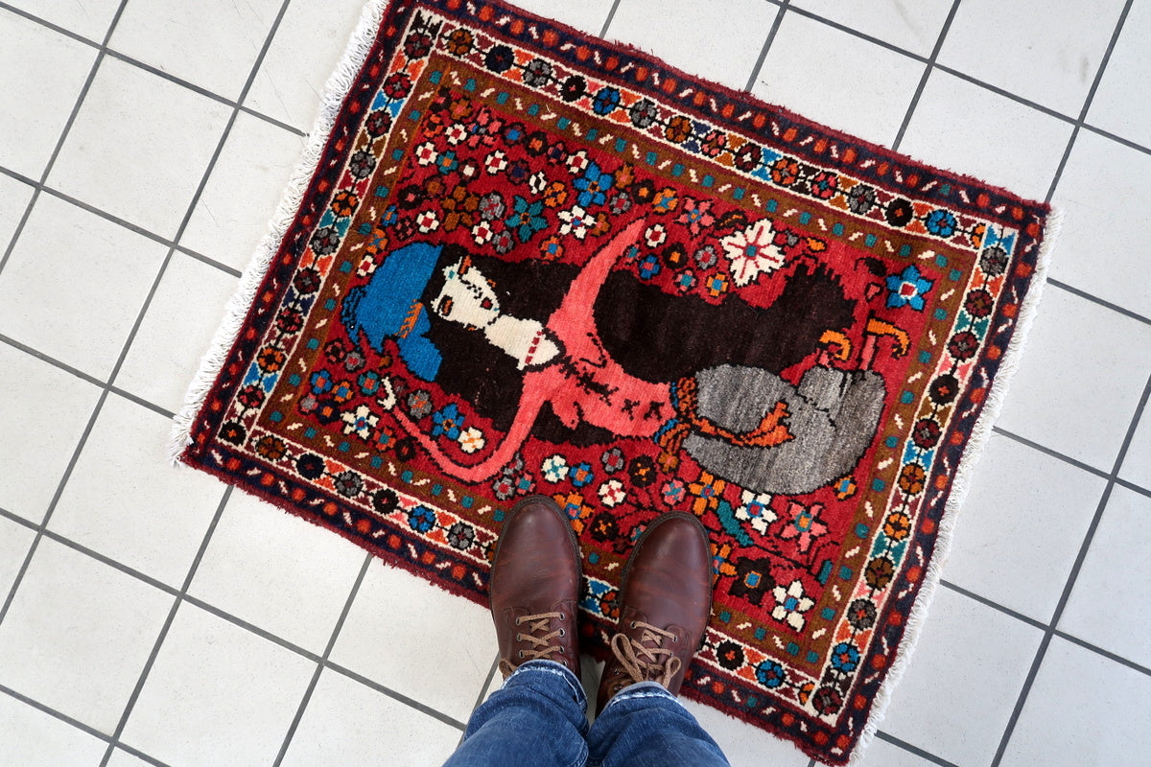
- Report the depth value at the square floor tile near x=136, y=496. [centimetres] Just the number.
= 107.2
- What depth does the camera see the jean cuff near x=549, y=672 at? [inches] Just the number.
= 37.3
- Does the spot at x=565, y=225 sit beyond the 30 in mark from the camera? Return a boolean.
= true
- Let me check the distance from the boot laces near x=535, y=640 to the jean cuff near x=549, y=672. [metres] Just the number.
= 0.051
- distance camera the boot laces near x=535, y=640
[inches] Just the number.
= 39.0
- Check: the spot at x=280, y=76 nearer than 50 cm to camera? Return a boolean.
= false
